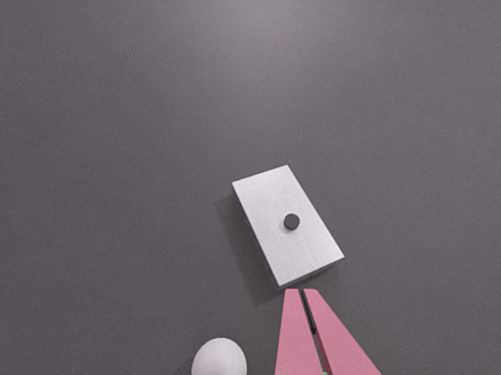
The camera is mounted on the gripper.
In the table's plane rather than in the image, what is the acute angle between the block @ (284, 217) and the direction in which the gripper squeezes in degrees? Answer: 67
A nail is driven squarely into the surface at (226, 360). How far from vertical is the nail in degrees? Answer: 24
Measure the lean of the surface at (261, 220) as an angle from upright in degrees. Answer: 90
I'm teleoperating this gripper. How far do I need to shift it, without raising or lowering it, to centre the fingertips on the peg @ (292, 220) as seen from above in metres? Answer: 0.08
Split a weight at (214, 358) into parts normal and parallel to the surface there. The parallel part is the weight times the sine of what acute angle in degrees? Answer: 23
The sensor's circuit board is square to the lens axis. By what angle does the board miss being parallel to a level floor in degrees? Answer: 33
